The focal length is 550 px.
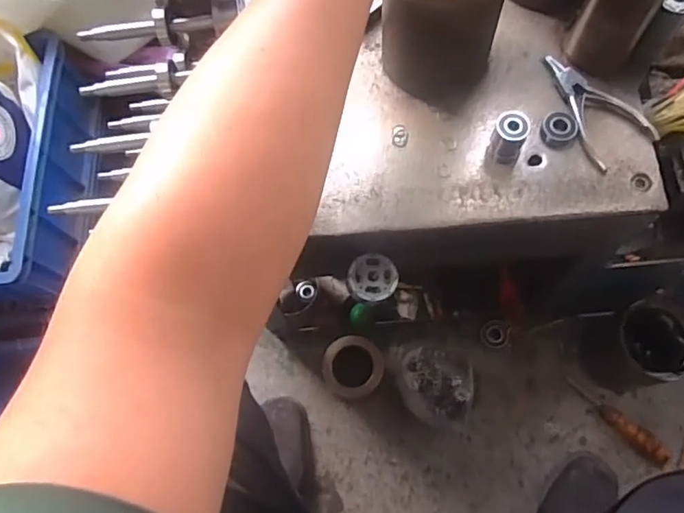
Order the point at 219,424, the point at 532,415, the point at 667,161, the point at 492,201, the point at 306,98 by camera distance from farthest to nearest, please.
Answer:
the point at 532,415
the point at 667,161
the point at 492,201
the point at 306,98
the point at 219,424

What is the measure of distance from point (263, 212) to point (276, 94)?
5.7 cm

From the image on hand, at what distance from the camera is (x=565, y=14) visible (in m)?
0.589

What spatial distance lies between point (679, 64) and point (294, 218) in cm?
64.1

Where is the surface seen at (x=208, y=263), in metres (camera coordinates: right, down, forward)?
(-0.057, 0.003, 0.233)

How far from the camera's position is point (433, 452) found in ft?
2.854

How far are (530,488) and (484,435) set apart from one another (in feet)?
0.355

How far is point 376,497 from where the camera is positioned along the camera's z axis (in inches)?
33.37

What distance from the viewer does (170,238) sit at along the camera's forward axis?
0.731ft

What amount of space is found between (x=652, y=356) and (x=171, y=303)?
30.64 inches

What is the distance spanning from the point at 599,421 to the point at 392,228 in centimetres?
56.8

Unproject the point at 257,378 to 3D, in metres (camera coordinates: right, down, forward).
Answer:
(-0.142, 0.206, 0.923)

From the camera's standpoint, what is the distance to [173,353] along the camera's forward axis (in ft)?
0.729

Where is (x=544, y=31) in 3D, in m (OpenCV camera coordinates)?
(0.221, -0.245, 0.591)

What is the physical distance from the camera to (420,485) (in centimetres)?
85.0

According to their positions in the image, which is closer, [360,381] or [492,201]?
[492,201]

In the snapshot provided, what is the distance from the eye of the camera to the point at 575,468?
0.812 meters

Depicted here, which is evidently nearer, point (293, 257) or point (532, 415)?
point (293, 257)

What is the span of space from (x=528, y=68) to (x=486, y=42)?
62mm

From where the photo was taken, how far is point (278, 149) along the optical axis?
0.258 metres

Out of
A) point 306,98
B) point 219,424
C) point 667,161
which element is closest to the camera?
point 219,424

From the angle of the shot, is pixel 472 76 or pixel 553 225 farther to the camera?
pixel 553 225

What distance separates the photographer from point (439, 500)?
0.840m
